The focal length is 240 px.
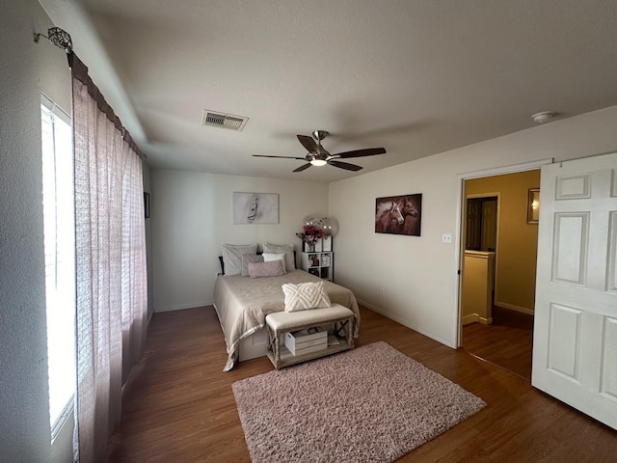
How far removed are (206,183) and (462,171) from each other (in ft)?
12.8

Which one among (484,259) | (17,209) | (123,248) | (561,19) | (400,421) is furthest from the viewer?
(484,259)

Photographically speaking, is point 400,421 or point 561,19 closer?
point 561,19

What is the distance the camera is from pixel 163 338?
3.18m

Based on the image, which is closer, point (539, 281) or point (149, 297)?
point (539, 281)

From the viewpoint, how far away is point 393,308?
12.4ft

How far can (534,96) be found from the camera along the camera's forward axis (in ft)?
5.53

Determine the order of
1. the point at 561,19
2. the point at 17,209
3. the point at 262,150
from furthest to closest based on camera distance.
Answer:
the point at 262,150
the point at 561,19
the point at 17,209

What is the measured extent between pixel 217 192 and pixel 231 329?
8.60 ft

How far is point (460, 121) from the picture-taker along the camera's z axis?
2100mm

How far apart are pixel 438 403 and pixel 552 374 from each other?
1.08 meters

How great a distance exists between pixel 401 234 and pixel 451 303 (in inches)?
44.5

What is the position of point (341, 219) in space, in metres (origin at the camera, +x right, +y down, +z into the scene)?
(0.69, -0.25, 5.07)

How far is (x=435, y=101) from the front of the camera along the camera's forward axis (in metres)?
1.77

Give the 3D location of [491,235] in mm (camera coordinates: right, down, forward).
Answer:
(3423, 81, 4555)

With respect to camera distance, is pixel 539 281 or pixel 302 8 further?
pixel 539 281

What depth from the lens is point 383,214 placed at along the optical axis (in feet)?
13.0

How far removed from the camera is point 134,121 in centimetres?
213

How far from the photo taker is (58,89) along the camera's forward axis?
1229 millimetres

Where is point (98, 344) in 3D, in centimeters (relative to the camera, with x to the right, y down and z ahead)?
(-127, 69, 147)

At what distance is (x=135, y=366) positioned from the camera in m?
2.54

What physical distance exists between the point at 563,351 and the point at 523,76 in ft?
7.27

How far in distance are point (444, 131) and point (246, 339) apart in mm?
2956
